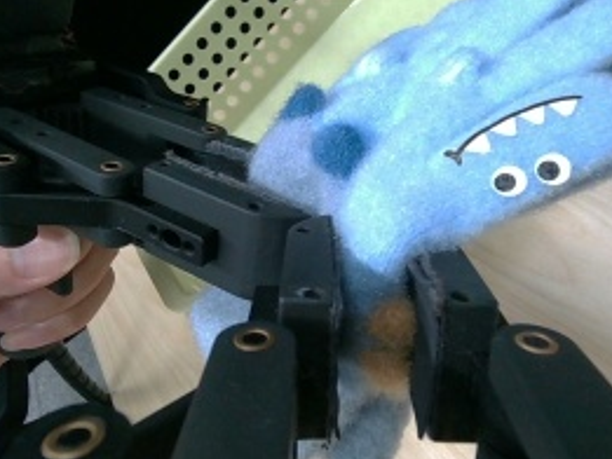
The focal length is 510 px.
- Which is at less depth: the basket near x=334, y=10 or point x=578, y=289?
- I'd say point x=578, y=289.
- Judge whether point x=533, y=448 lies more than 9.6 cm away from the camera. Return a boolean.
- False
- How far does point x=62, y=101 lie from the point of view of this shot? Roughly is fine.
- It's about 16 cm away.
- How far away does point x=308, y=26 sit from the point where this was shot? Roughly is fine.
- It's roughly 40 cm from the lens.
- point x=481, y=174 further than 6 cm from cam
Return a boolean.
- True
